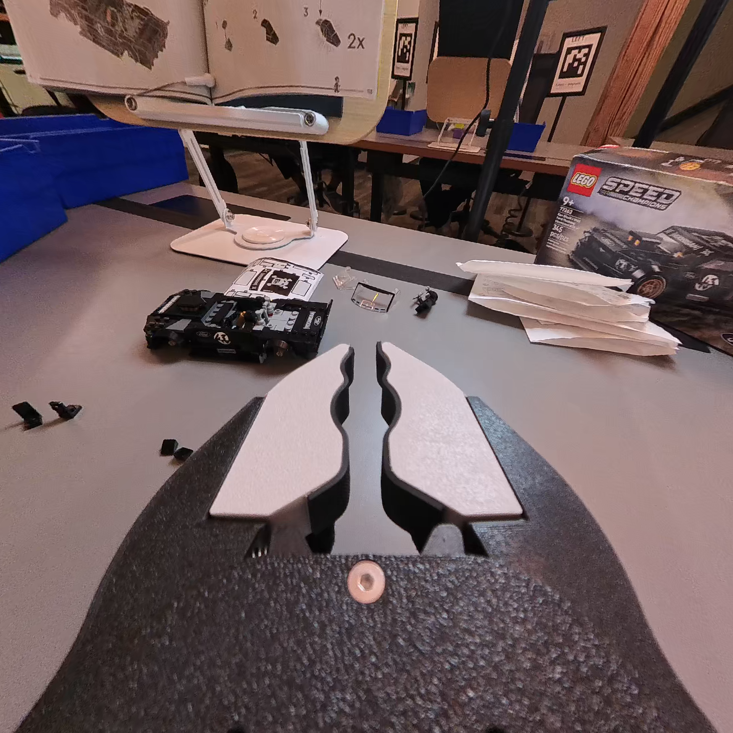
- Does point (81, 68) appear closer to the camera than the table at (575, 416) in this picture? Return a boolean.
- False
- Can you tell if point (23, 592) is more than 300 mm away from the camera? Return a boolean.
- False
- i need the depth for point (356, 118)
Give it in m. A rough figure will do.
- Approx. 0.32 m.
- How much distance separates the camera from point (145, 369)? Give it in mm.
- Approx. 261 mm.
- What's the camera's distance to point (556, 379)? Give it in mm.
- Approx. 281 mm.
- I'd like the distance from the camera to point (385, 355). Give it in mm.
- Approx. 117 mm.
